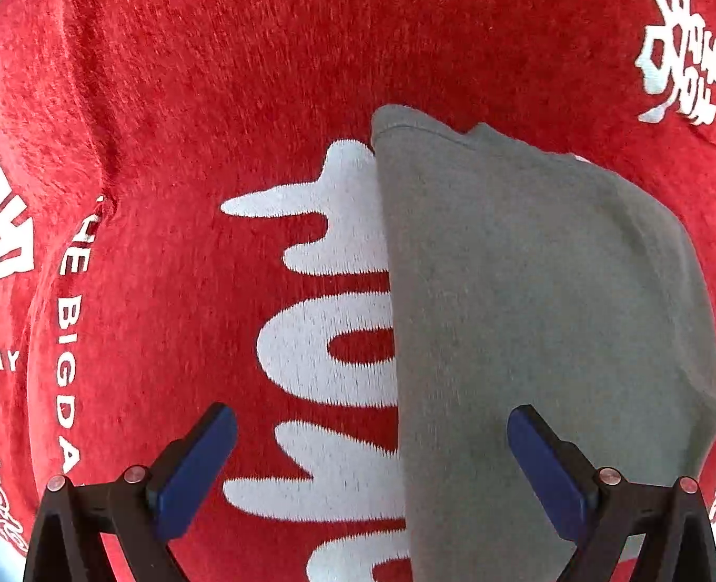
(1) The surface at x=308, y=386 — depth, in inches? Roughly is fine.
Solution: roughly 7 inches
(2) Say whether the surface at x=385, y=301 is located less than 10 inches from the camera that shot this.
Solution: yes
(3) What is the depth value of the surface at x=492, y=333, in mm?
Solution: roughly 130 millimeters
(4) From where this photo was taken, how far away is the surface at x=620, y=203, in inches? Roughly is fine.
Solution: roughly 6 inches
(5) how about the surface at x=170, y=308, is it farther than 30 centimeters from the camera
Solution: no
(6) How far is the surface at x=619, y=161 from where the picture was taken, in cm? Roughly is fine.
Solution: roughly 22 centimeters
